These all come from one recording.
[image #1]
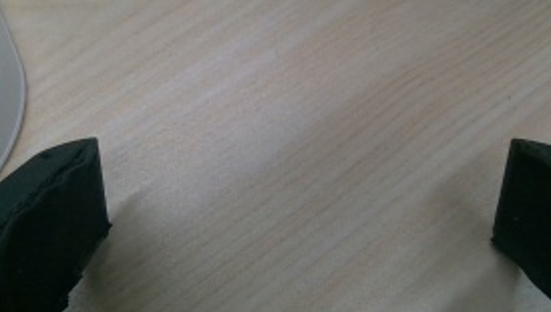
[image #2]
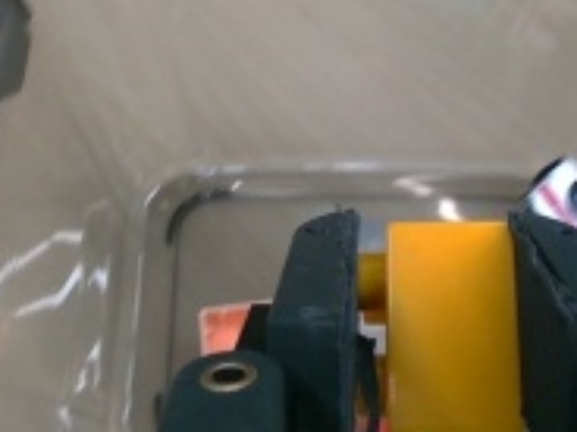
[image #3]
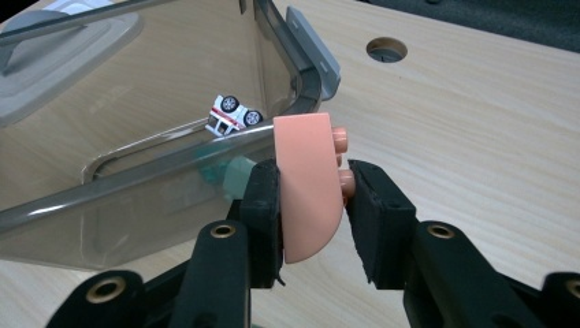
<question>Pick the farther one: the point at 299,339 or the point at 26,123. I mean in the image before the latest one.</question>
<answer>the point at 26,123</answer>
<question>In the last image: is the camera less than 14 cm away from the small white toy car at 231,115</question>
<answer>no</answer>
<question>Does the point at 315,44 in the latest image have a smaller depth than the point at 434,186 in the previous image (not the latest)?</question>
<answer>yes</answer>
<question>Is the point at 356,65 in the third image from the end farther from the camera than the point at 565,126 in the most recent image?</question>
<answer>no</answer>
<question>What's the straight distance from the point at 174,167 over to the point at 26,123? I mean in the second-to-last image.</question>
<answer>10.3 cm</answer>
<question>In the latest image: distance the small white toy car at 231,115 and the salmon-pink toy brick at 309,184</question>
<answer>19.4 cm</answer>
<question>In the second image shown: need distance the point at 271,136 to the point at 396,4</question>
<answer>9.2 cm</answer>
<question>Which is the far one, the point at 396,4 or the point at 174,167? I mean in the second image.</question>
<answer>the point at 174,167</answer>
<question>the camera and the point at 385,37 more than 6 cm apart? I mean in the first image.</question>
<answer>yes</answer>
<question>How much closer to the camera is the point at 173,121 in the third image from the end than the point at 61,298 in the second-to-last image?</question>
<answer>14.6 cm</answer>
